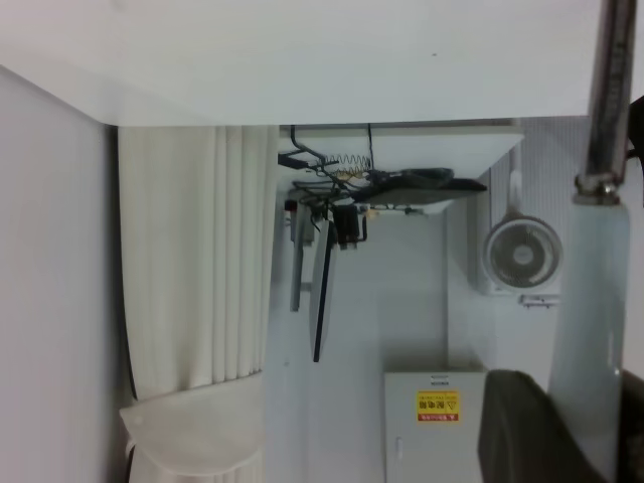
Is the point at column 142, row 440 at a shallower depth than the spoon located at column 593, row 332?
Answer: No
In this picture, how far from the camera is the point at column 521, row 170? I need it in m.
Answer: 2.095
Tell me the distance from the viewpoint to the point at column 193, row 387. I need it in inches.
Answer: 27.4
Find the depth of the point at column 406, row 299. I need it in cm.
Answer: 231.3
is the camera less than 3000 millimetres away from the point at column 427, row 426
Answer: Yes
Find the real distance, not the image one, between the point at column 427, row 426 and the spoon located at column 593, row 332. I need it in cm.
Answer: 227.7
